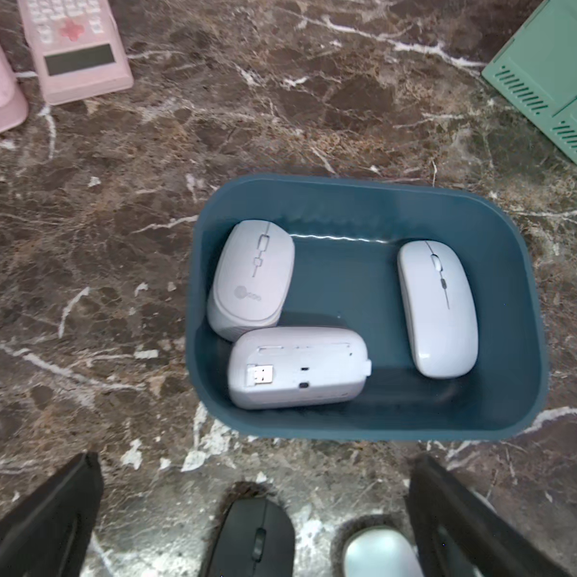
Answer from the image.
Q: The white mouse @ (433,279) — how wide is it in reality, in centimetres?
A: Something like 6.0 cm.
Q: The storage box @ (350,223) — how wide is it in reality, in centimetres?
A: Something like 16.7 cm.
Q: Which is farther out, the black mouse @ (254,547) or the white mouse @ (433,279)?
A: The more distant is the white mouse.
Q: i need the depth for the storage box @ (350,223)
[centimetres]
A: 28.1 cm or so.
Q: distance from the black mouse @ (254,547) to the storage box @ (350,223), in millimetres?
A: I get 241 mm.
